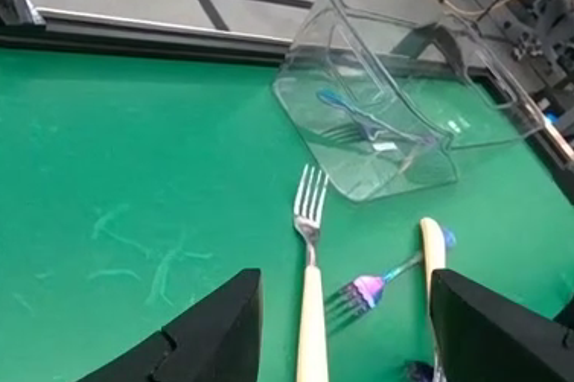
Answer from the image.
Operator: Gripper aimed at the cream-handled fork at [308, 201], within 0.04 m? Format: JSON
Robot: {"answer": false}
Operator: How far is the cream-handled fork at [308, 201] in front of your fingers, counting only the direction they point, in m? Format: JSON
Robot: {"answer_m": 0.268}
